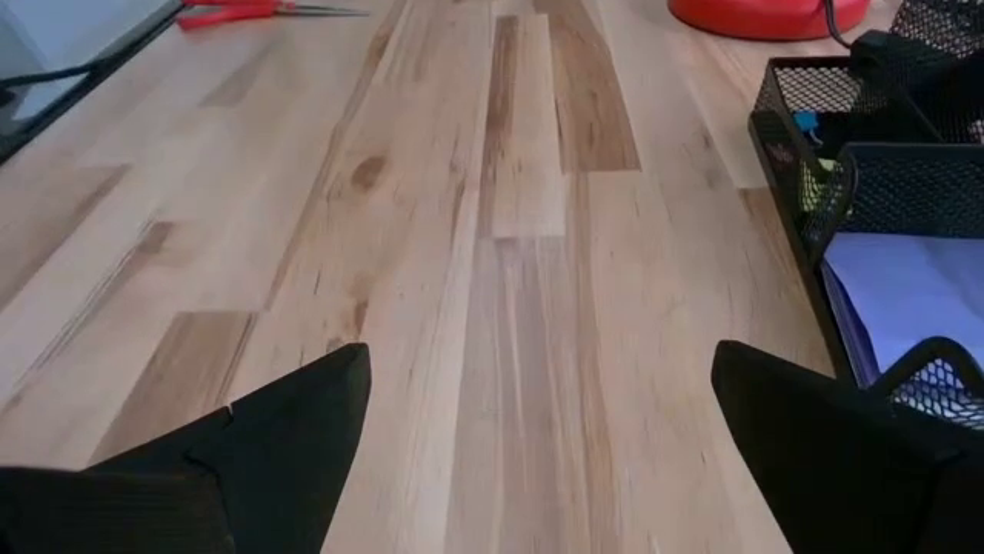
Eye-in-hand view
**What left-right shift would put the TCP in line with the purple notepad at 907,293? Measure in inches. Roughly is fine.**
right by 5 inches

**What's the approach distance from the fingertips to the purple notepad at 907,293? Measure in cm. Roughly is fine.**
about 7 centimetres

